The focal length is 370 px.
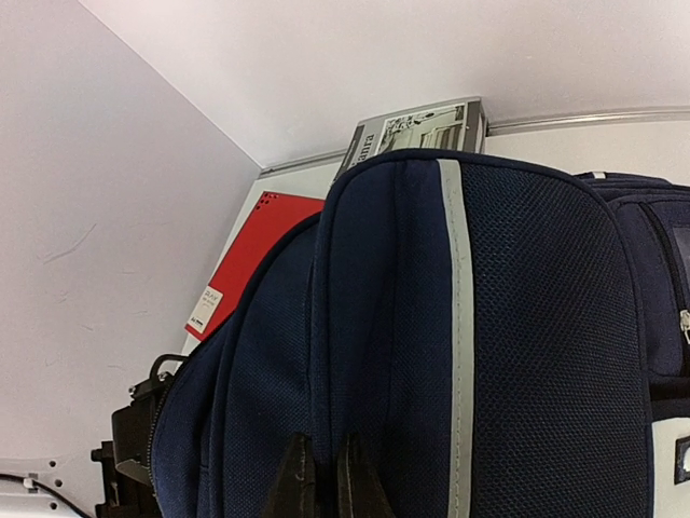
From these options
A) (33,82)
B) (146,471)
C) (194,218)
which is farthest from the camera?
(194,218)

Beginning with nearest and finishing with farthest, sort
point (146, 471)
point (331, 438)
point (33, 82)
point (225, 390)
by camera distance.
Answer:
point (331, 438) < point (225, 390) < point (146, 471) < point (33, 82)

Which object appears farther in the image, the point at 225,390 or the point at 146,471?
the point at 146,471

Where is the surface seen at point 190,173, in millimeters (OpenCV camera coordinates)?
(-299, -176, 704)

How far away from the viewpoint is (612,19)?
29.6 centimetres

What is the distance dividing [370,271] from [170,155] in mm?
674

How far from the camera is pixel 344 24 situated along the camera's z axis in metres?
0.450

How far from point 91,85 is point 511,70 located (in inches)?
27.20

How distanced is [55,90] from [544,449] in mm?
750

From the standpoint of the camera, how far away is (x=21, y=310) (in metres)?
0.436

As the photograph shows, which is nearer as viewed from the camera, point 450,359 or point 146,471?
point 450,359

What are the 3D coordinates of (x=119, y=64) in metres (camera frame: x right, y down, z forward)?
(-0.415, -0.371, 0.556)

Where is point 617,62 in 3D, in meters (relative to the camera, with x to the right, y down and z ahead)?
(0.366, -0.258, 0.342)

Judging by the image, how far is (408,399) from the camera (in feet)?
0.354

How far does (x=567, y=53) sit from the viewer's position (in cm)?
36.8

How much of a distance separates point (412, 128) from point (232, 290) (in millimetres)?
399

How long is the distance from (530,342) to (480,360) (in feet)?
0.067

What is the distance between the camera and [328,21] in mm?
452

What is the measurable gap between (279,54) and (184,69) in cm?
21.5

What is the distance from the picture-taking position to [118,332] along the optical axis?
0.577 metres

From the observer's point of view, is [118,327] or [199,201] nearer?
[118,327]

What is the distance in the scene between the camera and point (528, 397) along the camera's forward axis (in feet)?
0.342

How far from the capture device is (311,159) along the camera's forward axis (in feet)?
2.465
